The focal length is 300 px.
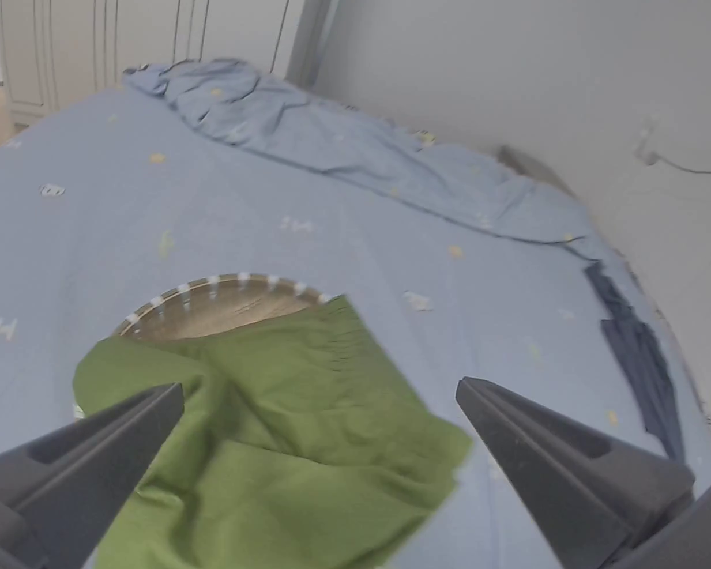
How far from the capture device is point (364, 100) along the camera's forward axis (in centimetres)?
141.3

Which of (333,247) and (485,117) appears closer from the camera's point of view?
(333,247)

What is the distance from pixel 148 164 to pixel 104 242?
0.681 feet

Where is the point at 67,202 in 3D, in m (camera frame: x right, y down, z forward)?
(-0.432, -0.111, 0.313)

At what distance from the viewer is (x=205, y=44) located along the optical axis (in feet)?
2.549

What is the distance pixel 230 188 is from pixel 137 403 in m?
0.471

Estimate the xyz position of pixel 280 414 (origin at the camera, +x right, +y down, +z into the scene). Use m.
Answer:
(-0.054, 0.100, 0.215)

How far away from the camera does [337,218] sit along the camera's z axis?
0.520 m

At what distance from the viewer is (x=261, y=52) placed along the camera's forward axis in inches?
32.39

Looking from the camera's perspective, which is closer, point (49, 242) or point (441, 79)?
point (49, 242)

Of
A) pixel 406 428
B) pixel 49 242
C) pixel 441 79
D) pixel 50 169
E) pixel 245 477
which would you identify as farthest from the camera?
pixel 441 79

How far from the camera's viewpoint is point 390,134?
812 mm

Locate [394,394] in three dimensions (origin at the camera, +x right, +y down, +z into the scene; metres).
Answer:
(0.033, 0.091, 0.245)

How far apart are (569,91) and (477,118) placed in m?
0.597

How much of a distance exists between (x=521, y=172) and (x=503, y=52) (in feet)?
2.088

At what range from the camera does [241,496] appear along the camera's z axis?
14.6 centimetres

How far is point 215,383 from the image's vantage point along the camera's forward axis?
6.54 inches

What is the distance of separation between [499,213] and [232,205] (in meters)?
0.637

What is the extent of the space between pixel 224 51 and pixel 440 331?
3.738ft

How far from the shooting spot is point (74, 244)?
28.6 cm

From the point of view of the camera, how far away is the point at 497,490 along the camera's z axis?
311mm

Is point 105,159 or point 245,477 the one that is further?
point 105,159

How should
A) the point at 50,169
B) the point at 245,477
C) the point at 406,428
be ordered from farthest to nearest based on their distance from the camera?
1. the point at 50,169
2. the point at 406,428
3. the point at 245,477
